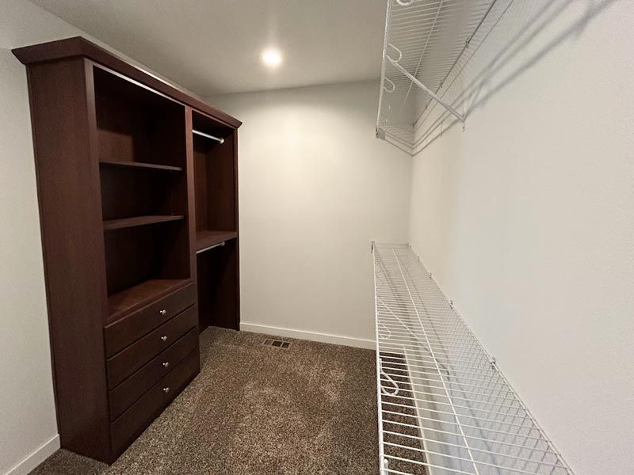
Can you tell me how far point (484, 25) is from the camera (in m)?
0.97

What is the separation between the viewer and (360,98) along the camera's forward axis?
2.63 m

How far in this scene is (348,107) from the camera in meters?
2.67

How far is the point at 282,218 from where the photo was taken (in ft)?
9.71

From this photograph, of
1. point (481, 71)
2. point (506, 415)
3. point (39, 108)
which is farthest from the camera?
point (39, 108)

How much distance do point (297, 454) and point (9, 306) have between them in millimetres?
1706

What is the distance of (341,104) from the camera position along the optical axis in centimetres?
268

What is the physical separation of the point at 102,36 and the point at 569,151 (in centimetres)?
257

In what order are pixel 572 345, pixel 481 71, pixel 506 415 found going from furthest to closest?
1. pixel 481 71
2. pixel 506 415
3. pixel 572 345

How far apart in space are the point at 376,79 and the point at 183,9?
5.19 ft

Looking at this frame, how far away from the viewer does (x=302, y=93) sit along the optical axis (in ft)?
9.04

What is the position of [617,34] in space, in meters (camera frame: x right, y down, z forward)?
(0.45, -0.30, 0.43)

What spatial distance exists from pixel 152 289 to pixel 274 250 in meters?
1.24

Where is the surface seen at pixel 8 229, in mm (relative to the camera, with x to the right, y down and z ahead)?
(-1522, -37, 1439)

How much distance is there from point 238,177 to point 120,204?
1.19 m

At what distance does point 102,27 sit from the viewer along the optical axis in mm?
1782

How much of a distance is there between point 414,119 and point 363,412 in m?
2.34

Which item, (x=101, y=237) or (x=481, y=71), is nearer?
(x=481, y=71)

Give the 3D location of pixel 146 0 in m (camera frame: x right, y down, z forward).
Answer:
(-0.89, -1.23, 1.52)

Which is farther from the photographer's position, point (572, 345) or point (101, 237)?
point (101, 237)

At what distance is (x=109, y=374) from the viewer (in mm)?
1552

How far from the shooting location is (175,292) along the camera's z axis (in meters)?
2.05

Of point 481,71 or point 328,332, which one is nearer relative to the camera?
point 481,71
